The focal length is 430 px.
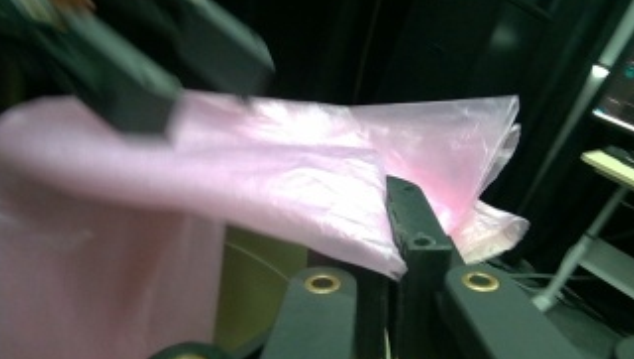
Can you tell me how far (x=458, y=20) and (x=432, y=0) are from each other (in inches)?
5.27

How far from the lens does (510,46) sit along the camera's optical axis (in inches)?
65.75

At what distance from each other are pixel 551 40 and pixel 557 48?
44mm

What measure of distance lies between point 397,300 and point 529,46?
6.689 feet

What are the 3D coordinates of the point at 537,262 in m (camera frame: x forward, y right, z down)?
(2.079, 1.098, 0.414)

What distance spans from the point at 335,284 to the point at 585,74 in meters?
2.17

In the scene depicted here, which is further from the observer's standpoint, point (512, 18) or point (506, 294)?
point (512, 18)

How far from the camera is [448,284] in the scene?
69 millimetres

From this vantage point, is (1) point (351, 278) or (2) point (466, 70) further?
(2) point (466, 70)

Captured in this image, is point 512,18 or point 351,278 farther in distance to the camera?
point 512,18

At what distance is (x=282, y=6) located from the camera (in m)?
1.62

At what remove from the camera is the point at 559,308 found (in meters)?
1.94

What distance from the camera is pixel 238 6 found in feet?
5.34

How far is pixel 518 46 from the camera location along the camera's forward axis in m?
1.72

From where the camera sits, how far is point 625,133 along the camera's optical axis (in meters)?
1.65

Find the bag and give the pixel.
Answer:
(266, 167)

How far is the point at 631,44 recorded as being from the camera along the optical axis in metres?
1.59

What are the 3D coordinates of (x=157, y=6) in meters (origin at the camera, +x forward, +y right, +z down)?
(0.177, -0.064, -0.070)
